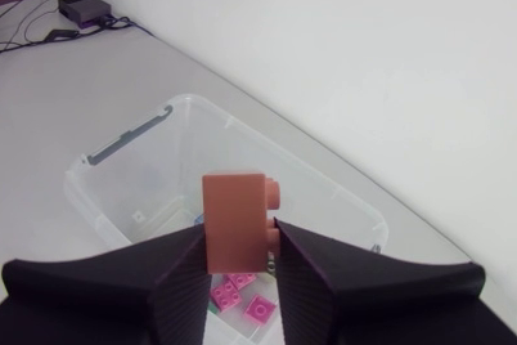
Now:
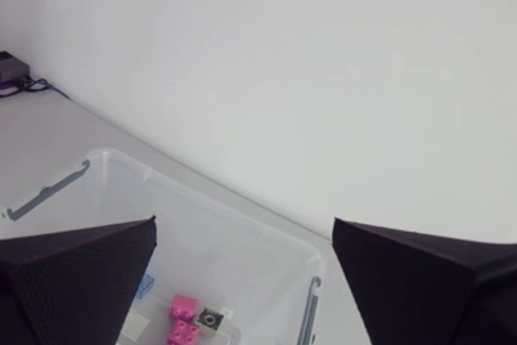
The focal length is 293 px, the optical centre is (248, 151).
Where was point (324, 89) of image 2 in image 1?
[412, 48]
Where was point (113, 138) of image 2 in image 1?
[197, 76]
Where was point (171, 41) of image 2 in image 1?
out of view
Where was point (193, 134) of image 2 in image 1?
[278, 77]
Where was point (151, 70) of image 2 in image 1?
[236, 11]
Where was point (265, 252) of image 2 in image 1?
[334, 210]
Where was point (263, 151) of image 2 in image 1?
[346, 102]
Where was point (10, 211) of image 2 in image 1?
[90, 157]
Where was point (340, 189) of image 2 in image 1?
[416, 152]
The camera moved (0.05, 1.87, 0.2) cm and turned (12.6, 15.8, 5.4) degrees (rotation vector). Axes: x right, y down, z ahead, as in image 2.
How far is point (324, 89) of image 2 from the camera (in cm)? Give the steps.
In image 1: (412, 48)
Lens distortion: too large to triangulate
Depth: about 49.3 cm
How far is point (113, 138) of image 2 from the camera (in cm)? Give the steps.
In image 1: (197, 76)
Lens distortion: too large to triangulate
Depth: about 65.0 cm
